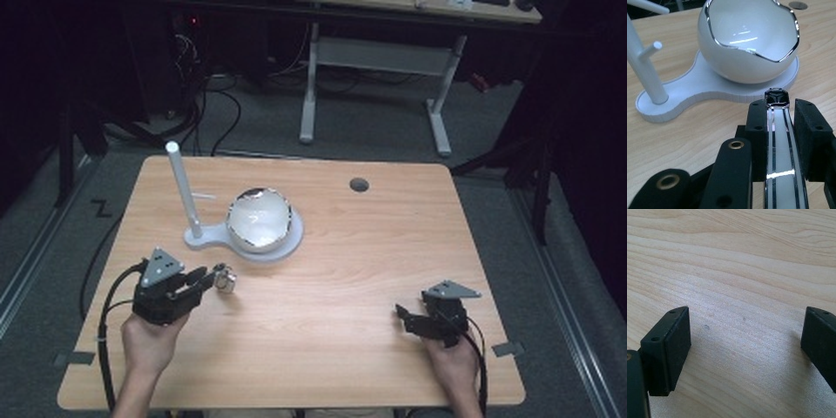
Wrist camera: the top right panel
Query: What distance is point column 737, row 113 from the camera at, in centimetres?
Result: 25.7 centimetres
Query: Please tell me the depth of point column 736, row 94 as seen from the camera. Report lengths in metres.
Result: 0.259 metres
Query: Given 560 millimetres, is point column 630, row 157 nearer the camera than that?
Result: Yep
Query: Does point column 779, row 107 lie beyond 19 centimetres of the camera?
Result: Nope
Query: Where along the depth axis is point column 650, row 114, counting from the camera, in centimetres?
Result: 24.7 centimetres
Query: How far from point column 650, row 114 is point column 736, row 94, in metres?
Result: 0.109 metres
